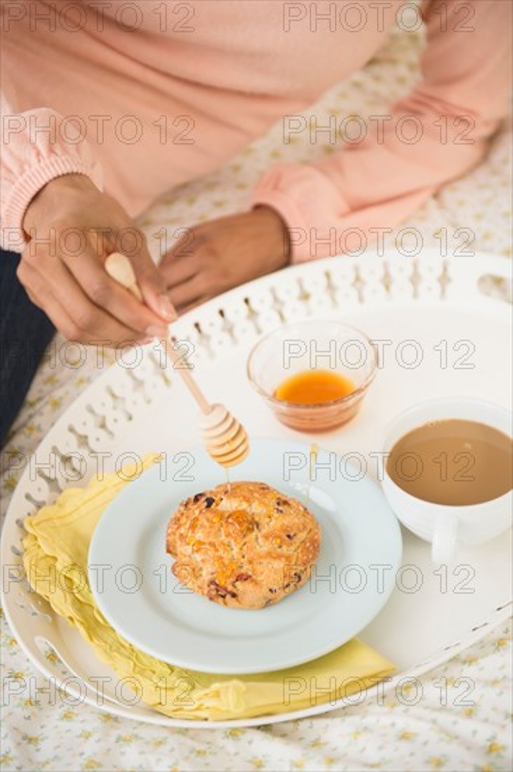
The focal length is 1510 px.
Hey, how wide's the clear glass bowl @ (313, 357), in cm? 9 cm.
The white ceramic plate @ (240, 630) width, in cm? 19 cm.
How long do you think the wooden honey dipper @ (212, 416) is, in cm? 15 cm.
Which one is more distant from the lens: the baked scone @ (243, 545) or the clear glass bowl @ (313, 357)? The clear glass bowl.
Quick one: is the baked scone @ (243, 545) under 14 cm wide? Yep.
From where this photo was taken, how far away is the white ceramic plate @ (240, 630), in cm? 92 cm.
